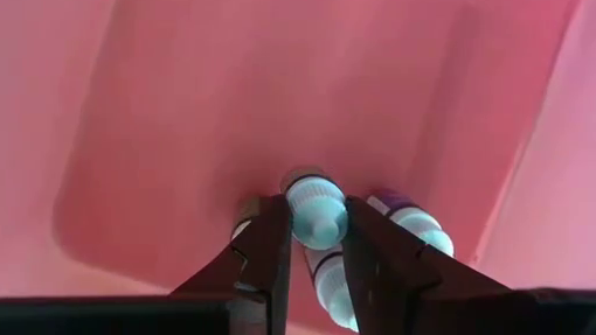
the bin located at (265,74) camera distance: 0.141 meters
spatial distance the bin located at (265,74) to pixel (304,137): 0.028 meters
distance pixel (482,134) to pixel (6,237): 0.189 meters
